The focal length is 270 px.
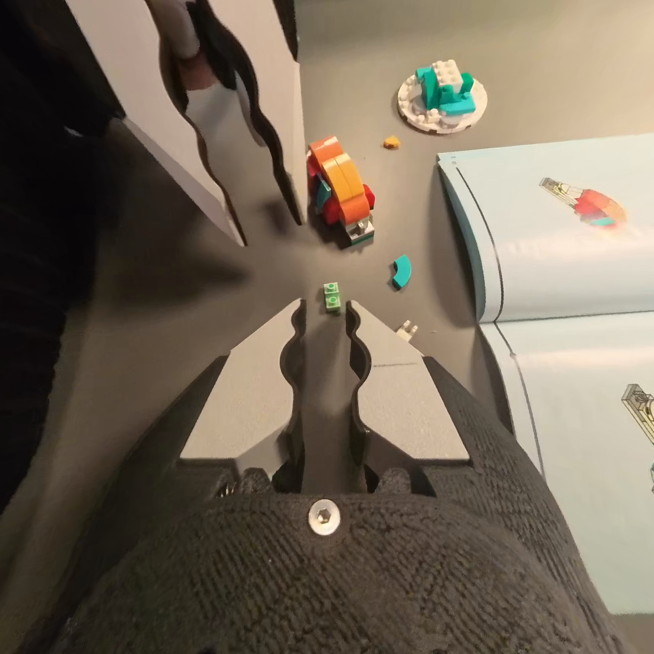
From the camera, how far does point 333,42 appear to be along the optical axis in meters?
0.238

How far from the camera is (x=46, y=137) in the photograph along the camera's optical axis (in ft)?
0.510

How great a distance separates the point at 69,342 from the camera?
0.162 meters

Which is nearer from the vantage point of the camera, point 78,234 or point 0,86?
point 0,86

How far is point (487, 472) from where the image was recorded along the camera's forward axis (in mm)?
61

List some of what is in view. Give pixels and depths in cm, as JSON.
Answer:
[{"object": "booklet", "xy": [566, 247], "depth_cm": 14.5}]

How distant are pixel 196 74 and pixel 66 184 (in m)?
0.112

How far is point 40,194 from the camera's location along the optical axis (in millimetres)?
153

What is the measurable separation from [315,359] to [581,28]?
0.345m

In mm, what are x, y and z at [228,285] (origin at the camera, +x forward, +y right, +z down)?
(169, -60, -25)

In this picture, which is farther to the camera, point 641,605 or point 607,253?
point 607,253

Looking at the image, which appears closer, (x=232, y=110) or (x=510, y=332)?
(x=510, y=332)

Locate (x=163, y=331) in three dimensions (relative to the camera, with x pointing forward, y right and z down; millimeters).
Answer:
(161, -96, 3)

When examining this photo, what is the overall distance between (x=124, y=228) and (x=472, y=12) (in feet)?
1.120

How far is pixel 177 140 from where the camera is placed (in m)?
0.115

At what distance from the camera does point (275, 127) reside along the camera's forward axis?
0.120 metres

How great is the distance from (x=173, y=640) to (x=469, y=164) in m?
0.238

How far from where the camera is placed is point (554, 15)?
0.760 feet
